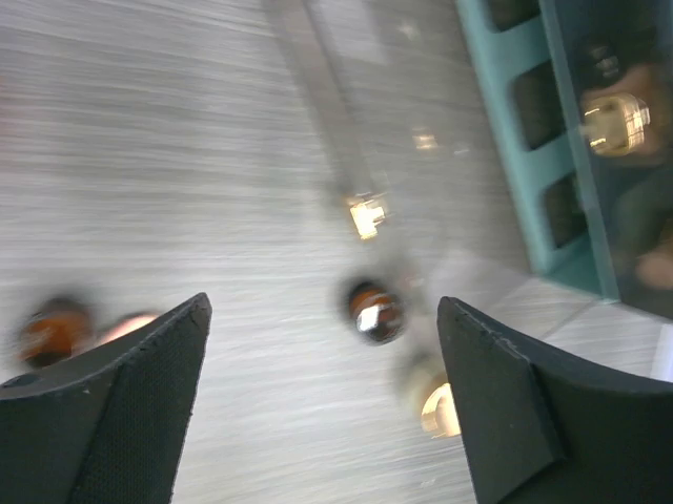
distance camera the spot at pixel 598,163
29.2cm
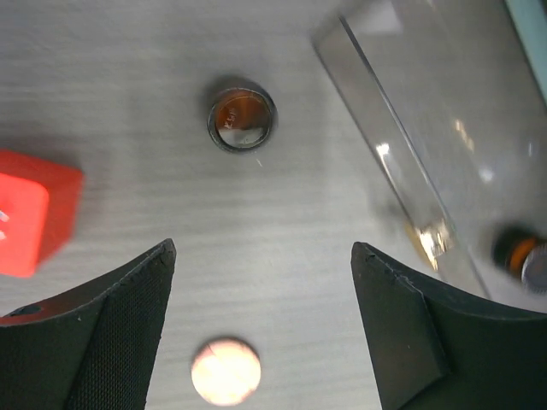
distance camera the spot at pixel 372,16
24.0cm
